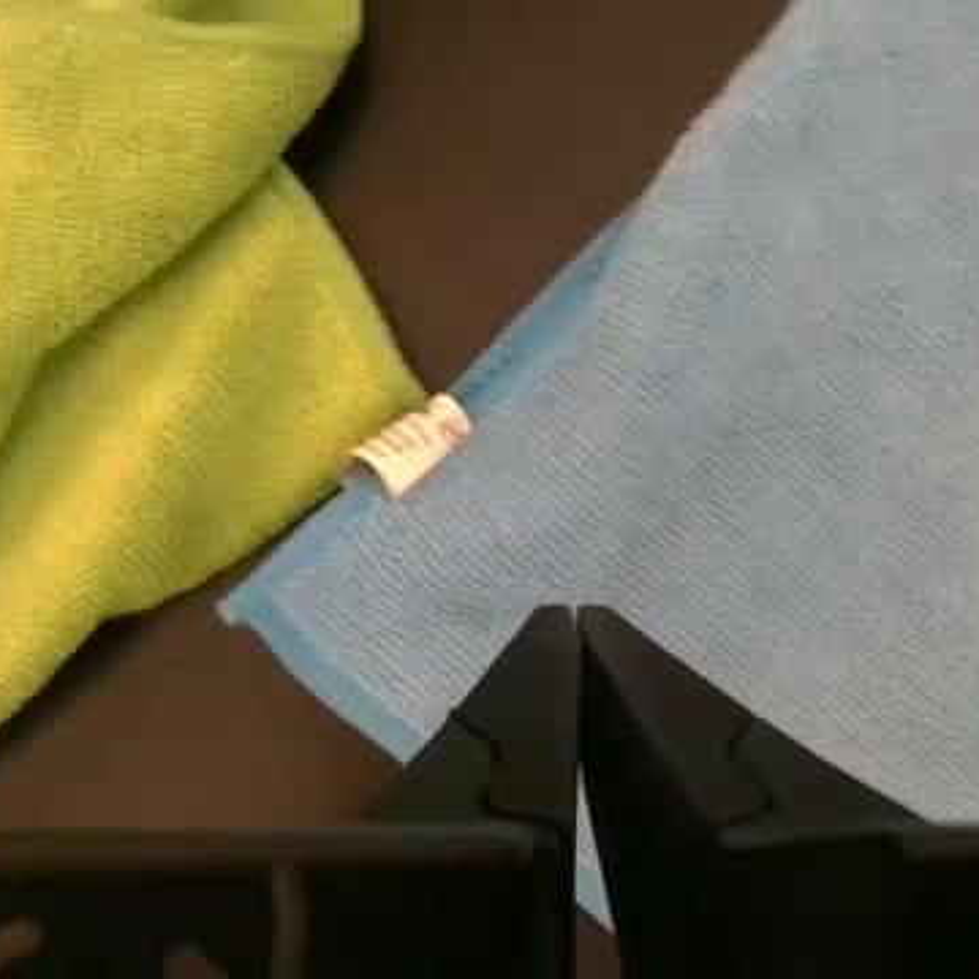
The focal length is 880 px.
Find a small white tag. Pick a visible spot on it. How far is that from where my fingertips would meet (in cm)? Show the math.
Where the fingertips would meet: at (578, 651), depth: about 11.0 cm
Small white tag: at (409, 450), depth: about 16.4 cm
Ahead = object depth - fingertip depth = 16.4 - 11.0 = 5.4 cm
Right of the fingertips: about -2.6 cm
Down from the fingertips: about -2.8 cm
Total distance = sqrt(ahead^2 + right^2 + down^2) = sqrt(5.4^2 + (-2.6)^2 + (-2.8)^2) = 6.6 cm
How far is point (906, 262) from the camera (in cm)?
17.6
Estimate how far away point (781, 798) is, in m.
0.061
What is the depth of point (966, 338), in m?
0.175
